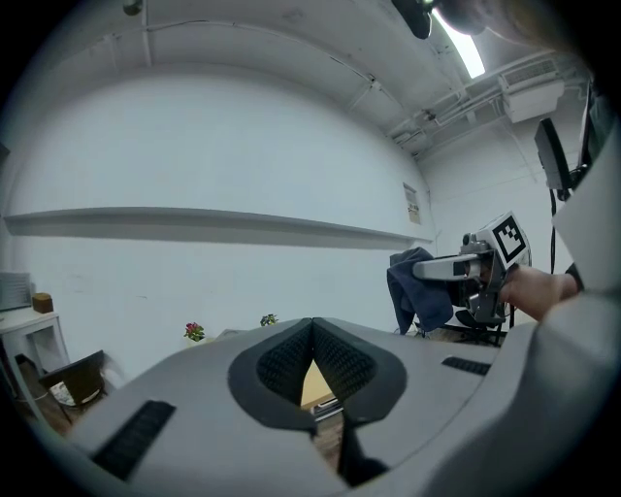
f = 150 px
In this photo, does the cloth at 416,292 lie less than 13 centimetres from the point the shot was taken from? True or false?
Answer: false
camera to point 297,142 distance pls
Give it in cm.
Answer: The depth is 100.0 centimetres.
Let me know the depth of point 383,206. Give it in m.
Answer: Roughly 1.387 metres from the viewpoint.
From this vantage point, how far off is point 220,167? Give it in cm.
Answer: The camera is 72.9 centimetres from point 220,167.
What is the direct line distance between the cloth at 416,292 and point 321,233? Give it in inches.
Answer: My estimate is 39.7 inches.
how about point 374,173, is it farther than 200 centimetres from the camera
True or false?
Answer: false
